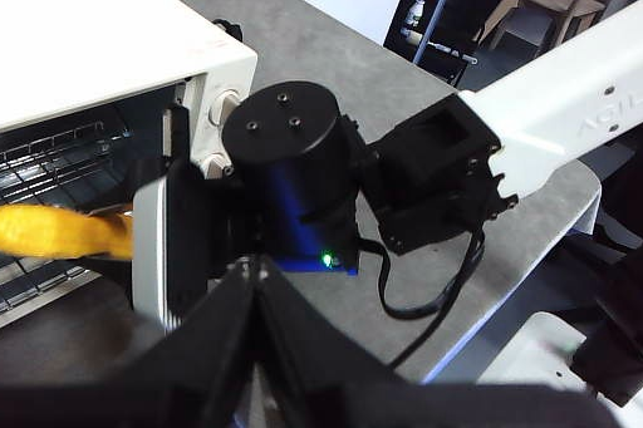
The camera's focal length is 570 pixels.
* **TCP approach distance the oven at (5, 21) (cm):** 36.6
* **jaw alignment to the oven at (5, 21) (cm; positive means right and up):** -20.1, 1.4
* **the corn at (43, 234) offset from gripper (L/R) (cm; count right as positive):** -10.9
